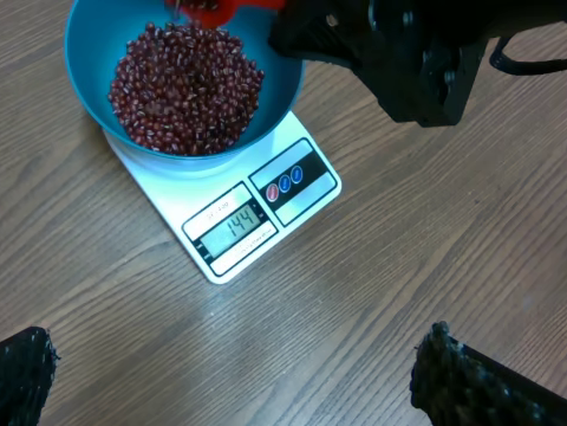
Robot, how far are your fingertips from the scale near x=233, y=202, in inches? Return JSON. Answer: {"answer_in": 9.5}
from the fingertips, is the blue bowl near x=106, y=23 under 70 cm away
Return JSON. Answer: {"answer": true}
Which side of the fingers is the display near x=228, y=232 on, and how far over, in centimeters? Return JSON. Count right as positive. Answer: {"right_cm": -1.1}
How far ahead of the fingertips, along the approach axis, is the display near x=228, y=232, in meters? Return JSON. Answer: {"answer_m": 0.219}
